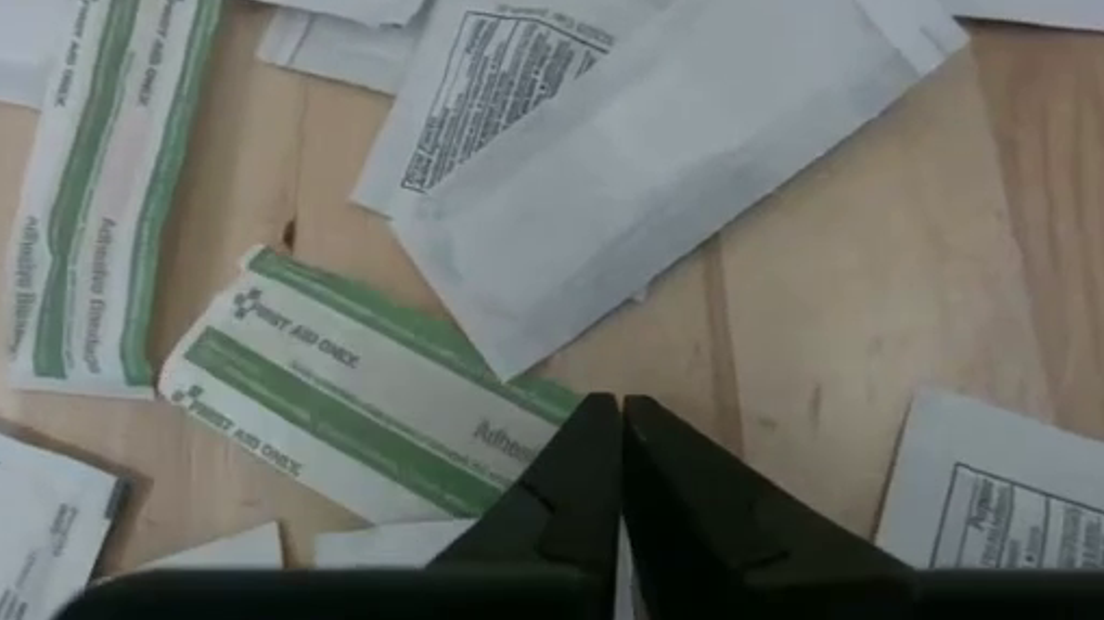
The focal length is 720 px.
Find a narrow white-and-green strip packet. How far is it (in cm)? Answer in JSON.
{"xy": [332, 378], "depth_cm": 11.6}
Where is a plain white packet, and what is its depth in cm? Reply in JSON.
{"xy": [801, 40], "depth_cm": 11.2}
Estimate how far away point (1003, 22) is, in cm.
10.8
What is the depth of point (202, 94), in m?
0.132
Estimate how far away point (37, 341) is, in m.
0.129
